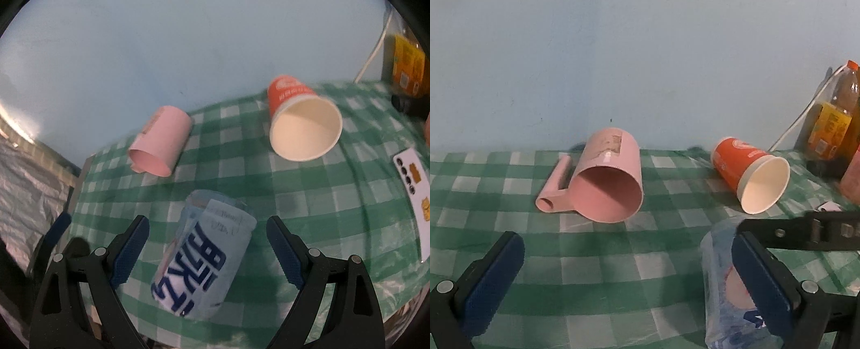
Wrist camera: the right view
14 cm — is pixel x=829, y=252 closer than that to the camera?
Nope.
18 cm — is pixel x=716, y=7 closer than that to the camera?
Nope.
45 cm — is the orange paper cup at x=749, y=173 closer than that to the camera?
Yep.
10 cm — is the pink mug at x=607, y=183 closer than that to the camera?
Nope.
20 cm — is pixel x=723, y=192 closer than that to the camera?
Nope.
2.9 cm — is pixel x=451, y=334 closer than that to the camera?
Nope.
